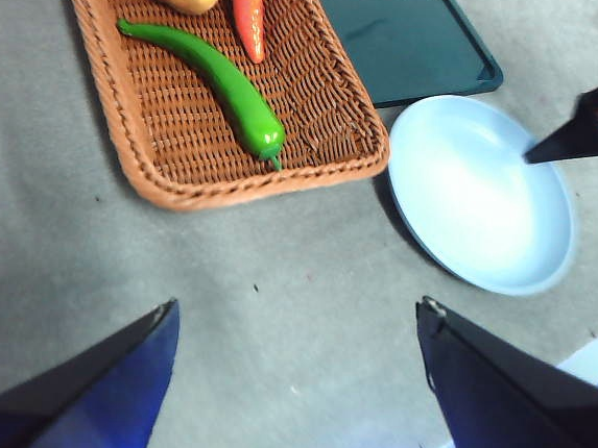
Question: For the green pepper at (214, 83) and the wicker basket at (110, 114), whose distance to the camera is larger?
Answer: the green pepper

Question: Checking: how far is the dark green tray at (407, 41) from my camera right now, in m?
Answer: 0.523 m

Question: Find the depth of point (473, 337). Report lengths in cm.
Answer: 10.4 cm

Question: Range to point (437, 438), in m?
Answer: 0.334 m

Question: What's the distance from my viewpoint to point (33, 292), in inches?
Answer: 11.1 in

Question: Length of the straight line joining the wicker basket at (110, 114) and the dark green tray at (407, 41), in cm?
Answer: 36.0 cm

